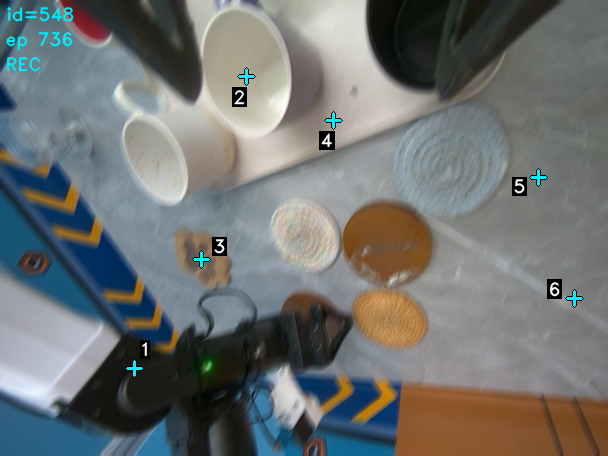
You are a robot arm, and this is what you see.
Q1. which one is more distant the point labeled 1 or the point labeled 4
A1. point labeled 4

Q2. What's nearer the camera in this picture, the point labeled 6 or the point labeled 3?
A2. point labeled 6

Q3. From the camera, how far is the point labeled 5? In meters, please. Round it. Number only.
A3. 0.23

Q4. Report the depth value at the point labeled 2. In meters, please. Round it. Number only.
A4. 0.27

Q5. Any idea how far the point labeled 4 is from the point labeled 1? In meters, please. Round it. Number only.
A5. 0.29

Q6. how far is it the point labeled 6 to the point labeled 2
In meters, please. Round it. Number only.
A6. 0.42

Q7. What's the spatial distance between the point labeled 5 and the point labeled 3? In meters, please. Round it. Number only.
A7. 0.50

